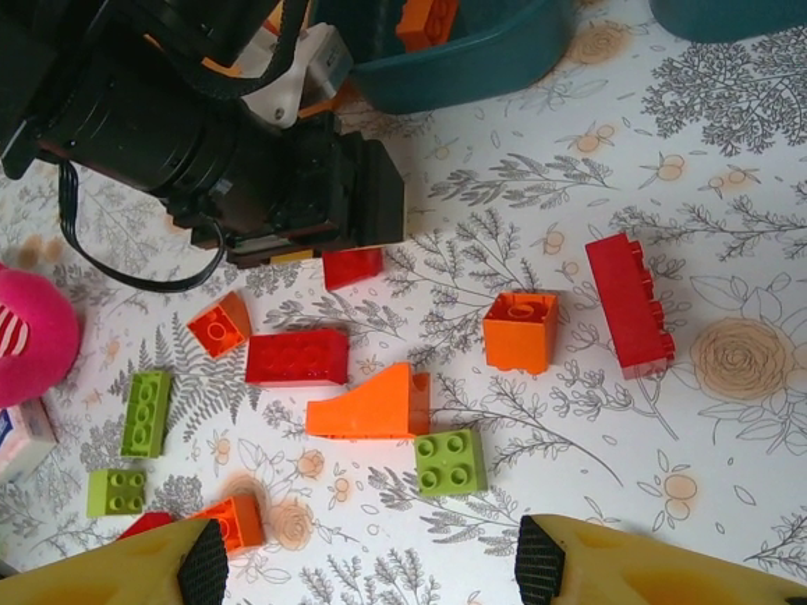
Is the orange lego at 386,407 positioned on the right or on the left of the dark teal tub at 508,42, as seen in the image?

left

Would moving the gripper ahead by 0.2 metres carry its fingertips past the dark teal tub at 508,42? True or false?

false

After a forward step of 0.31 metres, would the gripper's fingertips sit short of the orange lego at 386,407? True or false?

false

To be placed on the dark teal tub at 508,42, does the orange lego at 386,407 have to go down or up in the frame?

up

